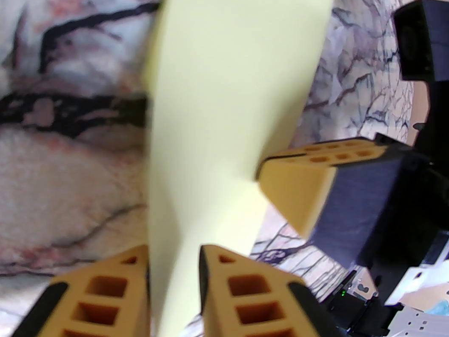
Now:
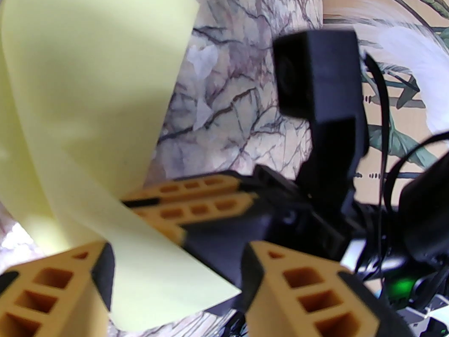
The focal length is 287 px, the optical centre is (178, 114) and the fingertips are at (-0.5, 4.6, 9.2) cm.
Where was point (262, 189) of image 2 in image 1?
[390, 144]
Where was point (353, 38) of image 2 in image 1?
out of view
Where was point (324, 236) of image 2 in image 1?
[442, 187]
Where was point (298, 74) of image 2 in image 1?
[417, 40]
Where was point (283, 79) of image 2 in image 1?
[406, 46]
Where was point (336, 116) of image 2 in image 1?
out of view
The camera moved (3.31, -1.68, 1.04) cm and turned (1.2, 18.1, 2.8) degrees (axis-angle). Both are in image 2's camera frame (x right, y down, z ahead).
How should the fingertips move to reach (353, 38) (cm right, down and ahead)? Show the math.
Match in image 1: out of view, so can't triangulate
Depth by eye ≈ 10.6 cm
Right of the camera ≈ 7.9 cm
Down from the camera ≈ -3.4 cm
From the fingertips = (right, down, depth) − fingertips = (7.9, -3.4, 10.6) − (-0.5, 4.6, 9.2) = (8.4, -8.0, 1.4) cm
Is that point where the fingertips would close? no
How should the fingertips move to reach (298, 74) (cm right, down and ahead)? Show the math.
Match in image 1: (417, 40)
Lens distortion: too large to triangulate
Depth by eye ≈ 11.9 cm
Right of the camera ≈ 5.4 cm
Down from the camera ≈ -1.8 cm
From the fingertips = (right, down, depth) − fingertips = (5.4, -1.8, 11.9) − (-0.5, 4.6, 9.2) = (5.9, -6.4, 2.7) cm
Is that point where the fingertips would close? no
